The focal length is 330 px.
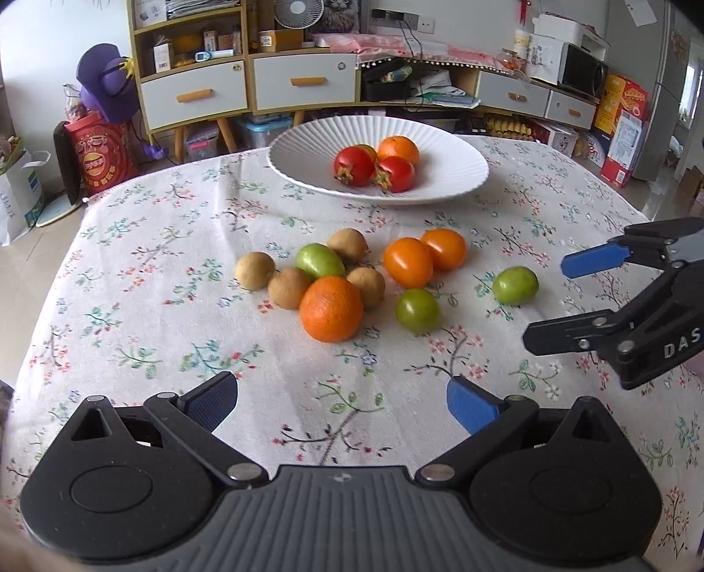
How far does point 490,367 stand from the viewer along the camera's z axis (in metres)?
0.176

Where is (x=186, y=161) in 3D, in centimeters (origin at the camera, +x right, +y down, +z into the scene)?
(-58.1, -52.2, 104.9)

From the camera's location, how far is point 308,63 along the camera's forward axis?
0.880 m

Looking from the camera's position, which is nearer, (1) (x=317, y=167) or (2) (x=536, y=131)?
(1) (x=317, y=167)

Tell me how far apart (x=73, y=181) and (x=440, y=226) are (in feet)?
4.289

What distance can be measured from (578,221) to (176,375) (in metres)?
0.416

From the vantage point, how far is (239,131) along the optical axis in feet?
3.550

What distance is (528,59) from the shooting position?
1.131 m

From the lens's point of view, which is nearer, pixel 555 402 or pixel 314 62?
pixel 555 402

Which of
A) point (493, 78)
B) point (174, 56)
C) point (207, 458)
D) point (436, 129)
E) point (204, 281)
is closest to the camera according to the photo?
point (207, 458)

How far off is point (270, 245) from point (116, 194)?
25.1 centimetres

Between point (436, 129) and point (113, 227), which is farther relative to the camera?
point (436, 129)

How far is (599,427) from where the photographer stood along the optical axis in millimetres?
64

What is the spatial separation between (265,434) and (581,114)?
2051mm

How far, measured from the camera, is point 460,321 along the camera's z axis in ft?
0.654

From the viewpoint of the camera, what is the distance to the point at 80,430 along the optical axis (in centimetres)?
6.3

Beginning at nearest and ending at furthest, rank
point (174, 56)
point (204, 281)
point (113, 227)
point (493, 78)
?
point (204, 281) < point (113, 227) < point (174, 56) < point (493, 78)

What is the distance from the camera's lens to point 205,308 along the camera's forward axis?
0.203 m

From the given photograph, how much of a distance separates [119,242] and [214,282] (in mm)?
132

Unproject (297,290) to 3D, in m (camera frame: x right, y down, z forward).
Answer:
(-0.026, -0.006, 0.190)

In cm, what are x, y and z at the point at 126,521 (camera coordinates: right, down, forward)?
(-3.8, 3.9, 3.8)

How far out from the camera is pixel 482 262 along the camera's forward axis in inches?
9.22

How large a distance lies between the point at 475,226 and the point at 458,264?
0.228ft
